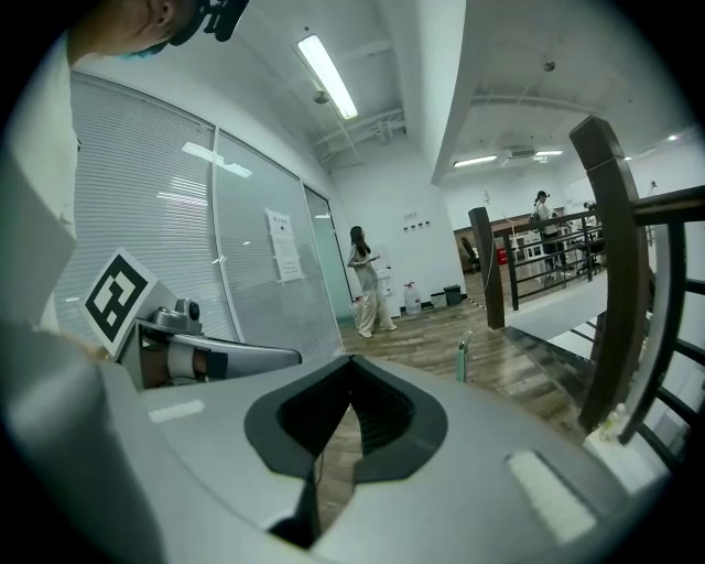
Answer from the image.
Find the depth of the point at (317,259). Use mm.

2037mm, roughly.

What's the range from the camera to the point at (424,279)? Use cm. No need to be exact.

The depth is 280cm.

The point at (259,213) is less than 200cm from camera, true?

Yes.

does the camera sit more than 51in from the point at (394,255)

Yes.

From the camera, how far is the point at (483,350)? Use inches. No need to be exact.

The depth is 47in.

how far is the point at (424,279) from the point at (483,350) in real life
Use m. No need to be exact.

roughly 1.72m

